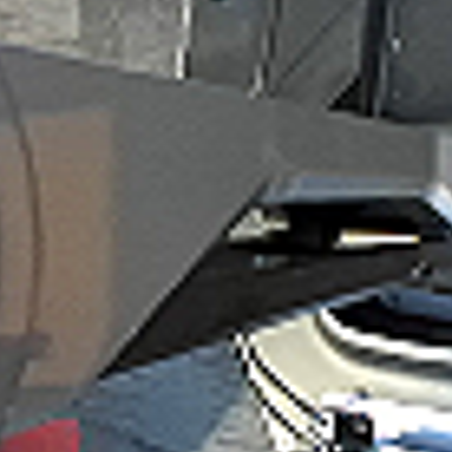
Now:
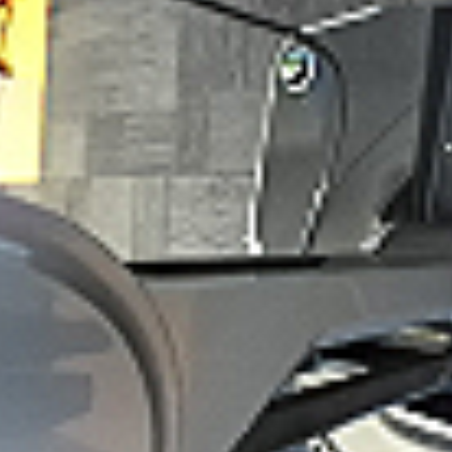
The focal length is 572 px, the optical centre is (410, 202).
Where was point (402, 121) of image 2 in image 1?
[345, 16]
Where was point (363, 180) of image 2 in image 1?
[301, 86]
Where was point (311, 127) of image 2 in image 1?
[237, 30]
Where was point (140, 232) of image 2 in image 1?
hidden
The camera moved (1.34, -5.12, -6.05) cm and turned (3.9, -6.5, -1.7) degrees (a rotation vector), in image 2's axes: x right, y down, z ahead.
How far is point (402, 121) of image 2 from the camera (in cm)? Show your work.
In image 1: (345, 16)
Lens distortion: small
With the camera's turn undone = (345, 16) rotated by (-3.9, 6.5, 1.7) degrees = (416, 58)
Disparity in y = 58 - 121 = -63 px
Pixels from centre = 58 - 202 = -144 px
Depth = (focal length × move down - pixels from centre × move ahead) / disparity = (572 × (-5.12) - (-144) × (-6.05)) / (-63) = (-2928.64 - 871.2) / (-63) = -3799.84 / (-63) = 60.3 cm
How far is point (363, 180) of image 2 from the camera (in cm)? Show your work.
In image 1: (301, 86)
Lens distortion: small
With the camera's turn undone = (301, 86) rotated by (-3.9, 6.5, 1.7) degrees = (371, 125)
Disparity in y = 125 - 180 = -55 px
Pixels from centre = 125 - 202 = -77 px
Depth = (focal length × move down - pixels from centre × move ahead) / disparity = (572 × (-5.12) - (-77) × (-6.05)) / (-55) = (-2928.64 - 465.85) / (-55) = -3394.49 / (-55) = 61.7 cm
